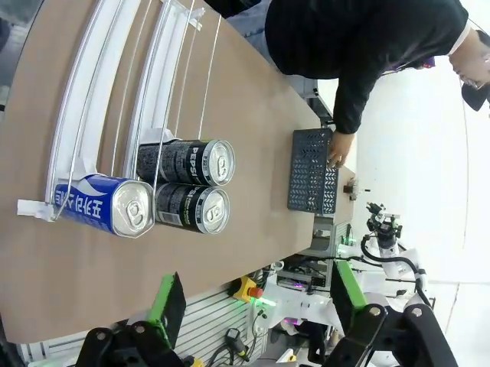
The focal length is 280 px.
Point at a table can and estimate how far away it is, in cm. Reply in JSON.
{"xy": [189, 206], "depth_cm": 30.7}
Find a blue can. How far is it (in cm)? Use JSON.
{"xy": [115, 206], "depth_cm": 20.8}
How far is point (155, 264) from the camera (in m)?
0.437
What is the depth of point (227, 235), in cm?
62.3
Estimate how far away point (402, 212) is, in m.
4.061
